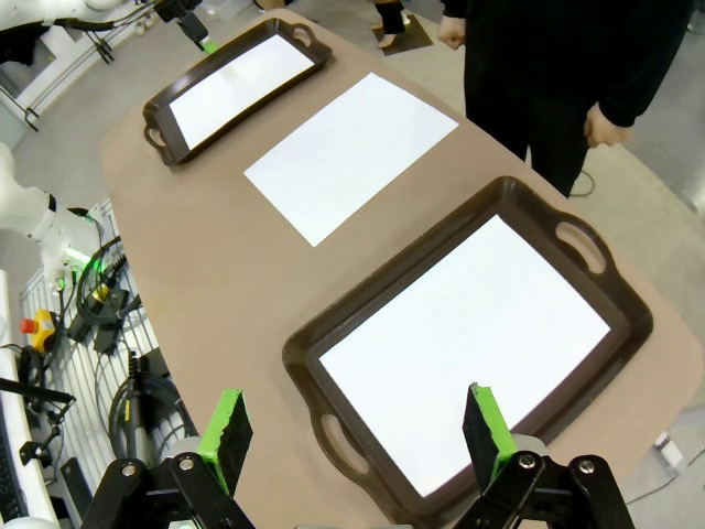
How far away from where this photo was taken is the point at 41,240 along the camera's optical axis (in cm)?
72.2

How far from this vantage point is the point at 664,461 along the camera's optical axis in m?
0.988

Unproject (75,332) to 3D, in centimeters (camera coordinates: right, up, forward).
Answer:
(-64.7, -13.1, 75.8)

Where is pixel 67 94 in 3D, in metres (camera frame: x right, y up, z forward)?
(-3.012, 1.909, 3.079)

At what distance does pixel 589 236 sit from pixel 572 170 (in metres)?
0.519

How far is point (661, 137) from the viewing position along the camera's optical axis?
143.7 centimetres

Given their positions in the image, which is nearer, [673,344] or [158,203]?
[673,344]

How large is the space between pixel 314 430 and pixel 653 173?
180.6 cm

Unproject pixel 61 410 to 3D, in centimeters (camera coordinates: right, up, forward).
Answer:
(-62.0, -28.4, 64.3)

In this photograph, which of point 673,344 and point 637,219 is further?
point 637,219

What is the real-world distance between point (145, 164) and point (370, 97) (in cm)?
48.2

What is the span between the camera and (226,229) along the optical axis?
0.611 metres

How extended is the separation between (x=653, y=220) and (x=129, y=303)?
6.050 feet

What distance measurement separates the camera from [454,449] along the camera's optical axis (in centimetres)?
41.0

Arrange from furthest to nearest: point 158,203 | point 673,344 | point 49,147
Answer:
1. point 49,147
2. point 158,203
3. point 673,344

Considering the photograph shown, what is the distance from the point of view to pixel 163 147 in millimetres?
705

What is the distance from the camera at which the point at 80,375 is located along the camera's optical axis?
0.746m

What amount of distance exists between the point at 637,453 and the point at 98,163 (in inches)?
121.16

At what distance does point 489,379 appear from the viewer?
0.430 m

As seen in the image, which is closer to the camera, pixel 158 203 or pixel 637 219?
pixel 158 203

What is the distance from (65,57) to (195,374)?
4377 millimetres

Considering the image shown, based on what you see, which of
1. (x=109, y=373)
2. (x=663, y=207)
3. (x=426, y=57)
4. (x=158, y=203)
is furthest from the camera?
(x=426, y=57)

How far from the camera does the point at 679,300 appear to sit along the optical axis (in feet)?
3.870
